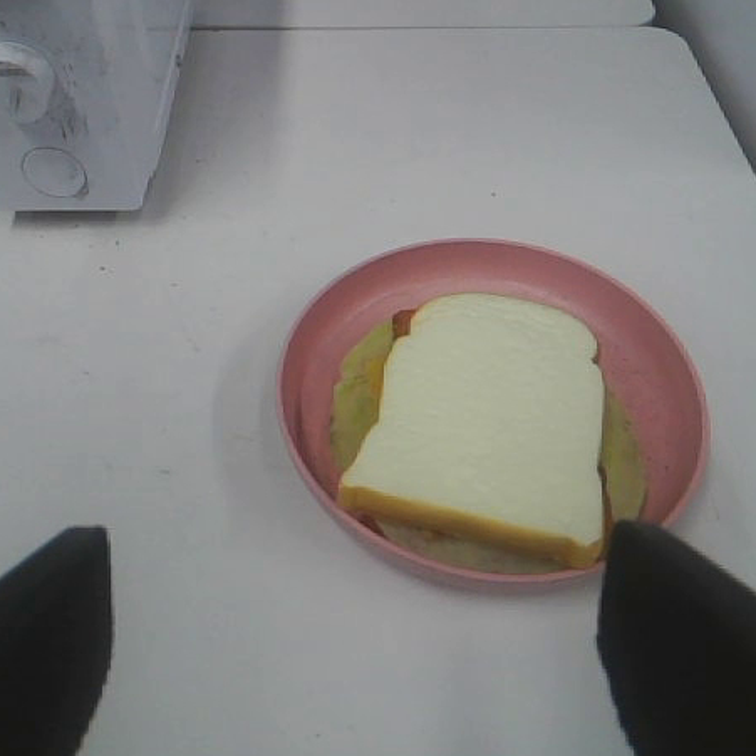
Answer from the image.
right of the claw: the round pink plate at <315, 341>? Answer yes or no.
no
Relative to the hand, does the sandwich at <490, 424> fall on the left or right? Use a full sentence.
Horizontally, the sandwich at <490, 424> is offset from the gripper to the right.
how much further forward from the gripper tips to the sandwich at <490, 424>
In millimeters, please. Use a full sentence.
Along the gripper's pointing direction, the sandwich at <490, 424> lies ahead of the fingertips by 238 millimeters.
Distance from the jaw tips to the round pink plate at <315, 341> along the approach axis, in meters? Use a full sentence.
Projected onto the approach axis, the distance from the fingertips to the round pink plate at <315, 341> comes to 0.33 meters.
